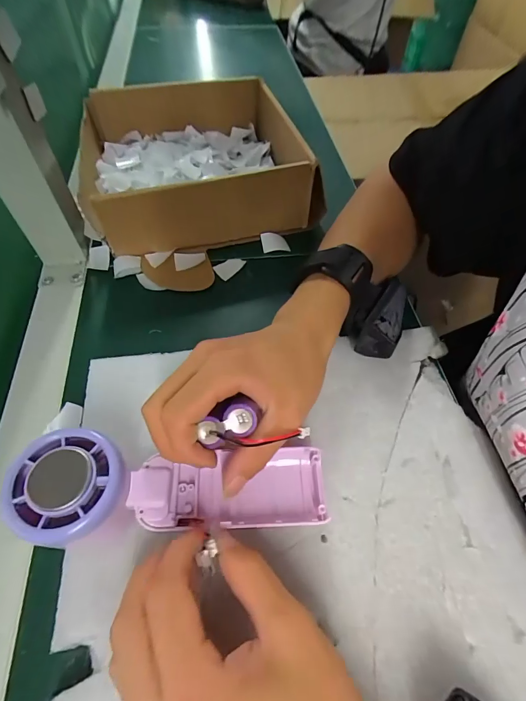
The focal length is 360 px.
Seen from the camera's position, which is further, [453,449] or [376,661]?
[453,449]

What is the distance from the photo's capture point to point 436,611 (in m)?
0.196

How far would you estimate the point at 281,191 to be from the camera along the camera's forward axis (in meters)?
0.337

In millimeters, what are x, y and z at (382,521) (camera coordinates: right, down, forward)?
(74, 106, 222)

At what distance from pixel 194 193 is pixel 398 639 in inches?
13.34

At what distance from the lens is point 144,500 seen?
19.6cm

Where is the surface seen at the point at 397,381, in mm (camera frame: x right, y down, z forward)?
(105, 24, 281)

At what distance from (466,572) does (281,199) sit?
32.2cm

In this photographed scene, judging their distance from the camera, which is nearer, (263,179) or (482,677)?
(482,677)

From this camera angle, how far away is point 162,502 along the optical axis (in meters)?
0.196

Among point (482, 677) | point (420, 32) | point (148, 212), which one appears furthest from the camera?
point (420, 32)

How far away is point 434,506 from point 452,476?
2.5cm

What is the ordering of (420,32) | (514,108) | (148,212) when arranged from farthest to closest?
(420,32)
(148,212)
(514,108)

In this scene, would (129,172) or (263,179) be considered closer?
(263,179)

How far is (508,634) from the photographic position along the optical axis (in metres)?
0.192

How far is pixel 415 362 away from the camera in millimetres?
291

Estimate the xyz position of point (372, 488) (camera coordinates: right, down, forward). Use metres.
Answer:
(0.071, 0.090, 0.233)

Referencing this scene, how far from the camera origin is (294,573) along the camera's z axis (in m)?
0.207

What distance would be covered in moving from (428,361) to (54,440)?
0.882ft

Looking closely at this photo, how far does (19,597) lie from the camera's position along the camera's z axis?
0.207 meters

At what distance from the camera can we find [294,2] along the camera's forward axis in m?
1.016

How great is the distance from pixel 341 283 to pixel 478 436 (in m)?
0.145

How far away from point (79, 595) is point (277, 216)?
0.336 m
